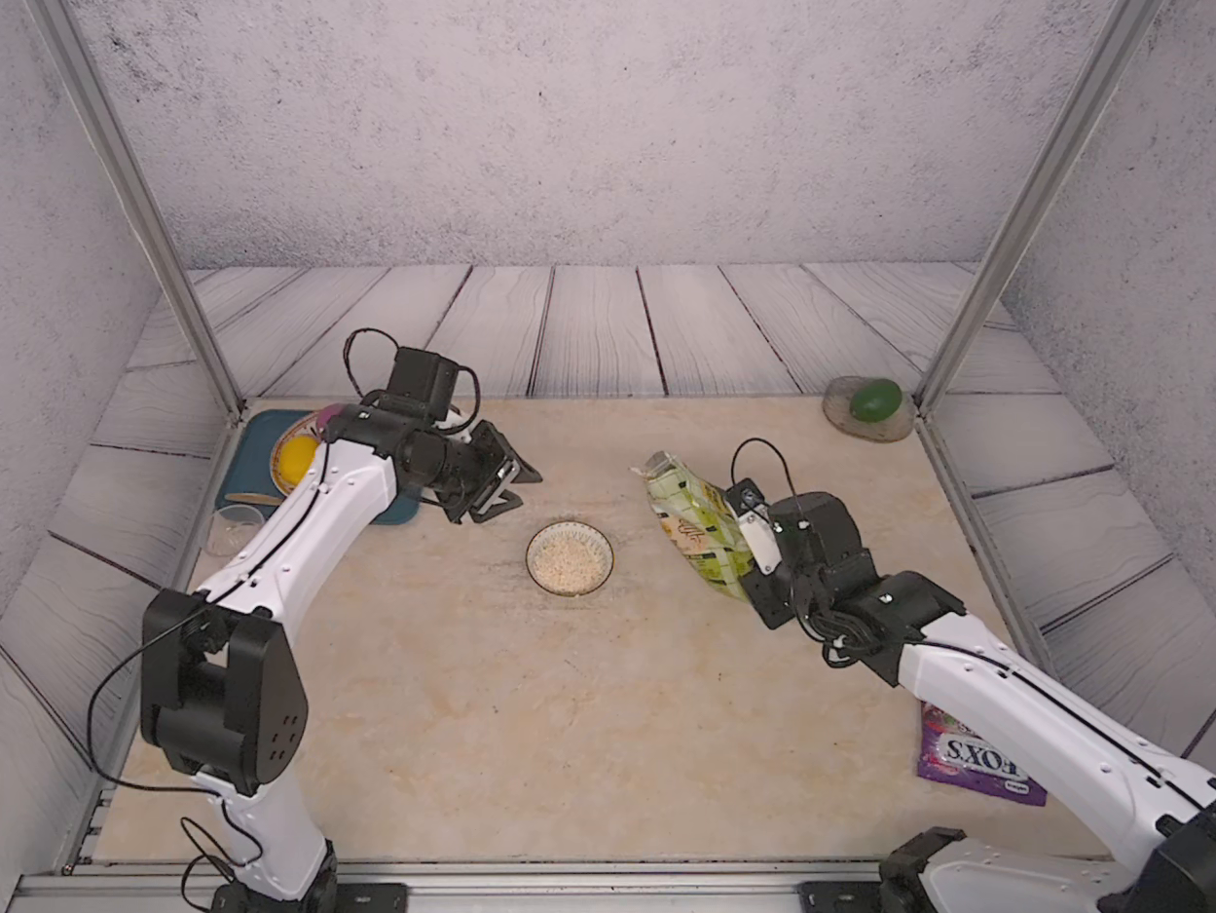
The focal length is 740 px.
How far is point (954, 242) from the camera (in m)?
1.051
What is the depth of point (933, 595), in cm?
57.9
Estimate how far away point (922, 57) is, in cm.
86.6
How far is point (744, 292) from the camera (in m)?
1.114
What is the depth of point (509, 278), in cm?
109.2
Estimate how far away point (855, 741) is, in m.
0.873
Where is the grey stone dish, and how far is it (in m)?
(836, 399), 1.220 m
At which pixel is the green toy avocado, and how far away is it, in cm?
(873, 400), 117.1 cm
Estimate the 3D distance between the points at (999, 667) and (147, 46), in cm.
105.1
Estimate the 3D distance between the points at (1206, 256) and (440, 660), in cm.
94.9
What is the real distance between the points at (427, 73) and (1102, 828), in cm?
93.8
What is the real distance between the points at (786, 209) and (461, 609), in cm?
70.4
